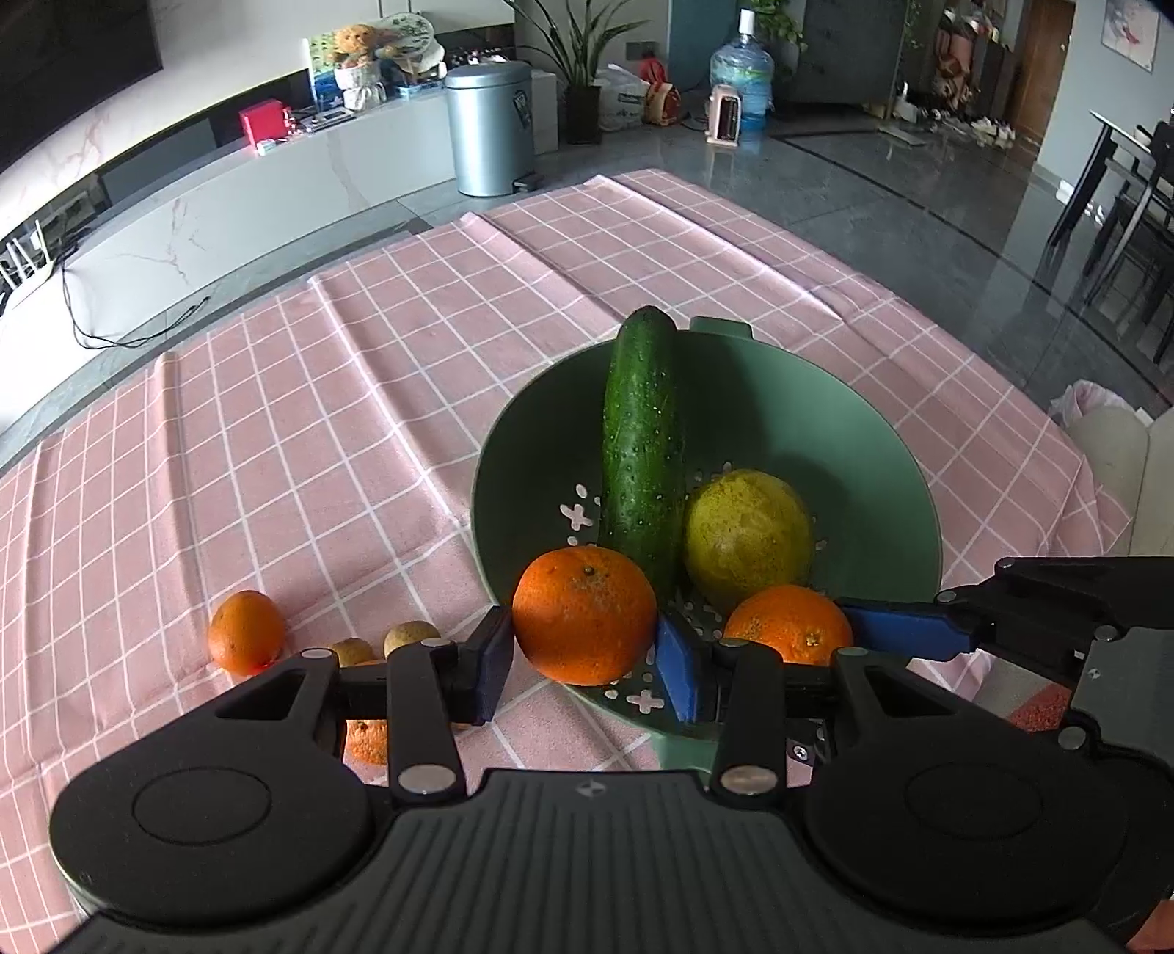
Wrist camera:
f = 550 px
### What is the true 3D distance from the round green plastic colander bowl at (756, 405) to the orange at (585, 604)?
Straight line: 7 inches.

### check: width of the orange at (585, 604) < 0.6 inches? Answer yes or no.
no

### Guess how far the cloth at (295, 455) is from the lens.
It's 13 inches away.

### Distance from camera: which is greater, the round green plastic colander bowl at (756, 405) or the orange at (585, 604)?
Farther: the round green plastic colander bowl

